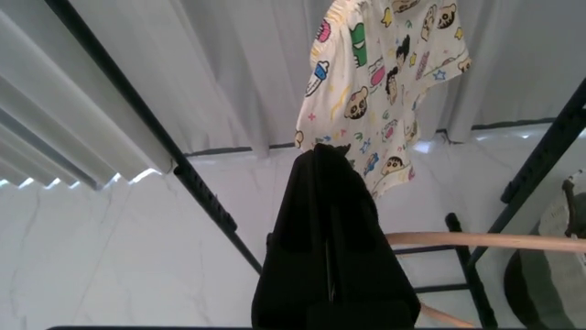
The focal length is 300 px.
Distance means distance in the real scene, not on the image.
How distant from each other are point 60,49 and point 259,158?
2.959ft

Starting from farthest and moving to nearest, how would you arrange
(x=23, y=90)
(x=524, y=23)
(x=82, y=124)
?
(x=82, y=124)
(x=23, y=90)
(x=524, y=23)

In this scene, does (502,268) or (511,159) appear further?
(511,159)

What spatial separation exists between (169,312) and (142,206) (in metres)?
0.560

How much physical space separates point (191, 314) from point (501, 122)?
1.555 metres

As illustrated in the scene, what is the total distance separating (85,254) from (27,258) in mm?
313

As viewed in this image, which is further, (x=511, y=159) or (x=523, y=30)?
(x=511, y=159)

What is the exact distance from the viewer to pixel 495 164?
1.260m

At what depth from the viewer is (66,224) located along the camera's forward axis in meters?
1.492

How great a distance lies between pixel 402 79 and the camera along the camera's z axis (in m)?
0.437

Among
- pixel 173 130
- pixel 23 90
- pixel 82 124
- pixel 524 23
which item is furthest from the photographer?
pixel 173 130

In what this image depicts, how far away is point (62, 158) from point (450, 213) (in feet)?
5.853

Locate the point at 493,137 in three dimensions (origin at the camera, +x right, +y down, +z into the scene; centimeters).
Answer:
(93.0, -13.9, 134.2)

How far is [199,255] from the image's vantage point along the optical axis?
126.6 centimetres

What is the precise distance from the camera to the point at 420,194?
1243mm

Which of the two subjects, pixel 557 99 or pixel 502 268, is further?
pixel 557 99

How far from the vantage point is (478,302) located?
958mm

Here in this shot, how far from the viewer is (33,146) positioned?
1332mm

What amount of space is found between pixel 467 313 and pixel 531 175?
1.917 feet

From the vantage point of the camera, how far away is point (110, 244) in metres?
1.376

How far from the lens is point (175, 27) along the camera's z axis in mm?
1066

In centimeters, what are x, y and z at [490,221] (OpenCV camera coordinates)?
(76.5, 20.7, 112.3)

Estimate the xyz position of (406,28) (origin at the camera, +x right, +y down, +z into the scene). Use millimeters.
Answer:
(148, -177, 376)
